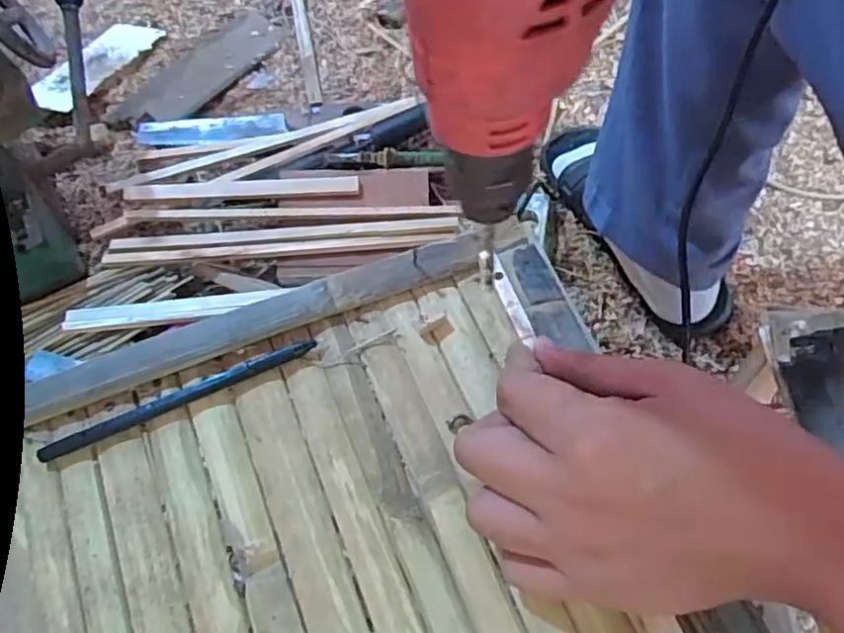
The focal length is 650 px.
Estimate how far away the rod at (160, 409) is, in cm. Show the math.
Edge pixels: (38, 459), (314, 342)
Actual span ≈ 14.4 cm
Span in pixels = sqrt((314 - 38)^2 + (459 - 342)^2) = 300 px
Distance = focal length * actual span / span in pixels = 650 * 14.4 / 300 = 31.2 cm
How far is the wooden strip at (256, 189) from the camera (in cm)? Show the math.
Edge pixels: (122, 195), (360, 186)
Actual span ≈ 28.0 cm
Span in pixels = sqrt((360 - 122)^2 + (195 - 186)^2) = 238 px
Distance = focal length * actual span / span in pixels = 650 * 28.0 / 238 = 76.5 cm
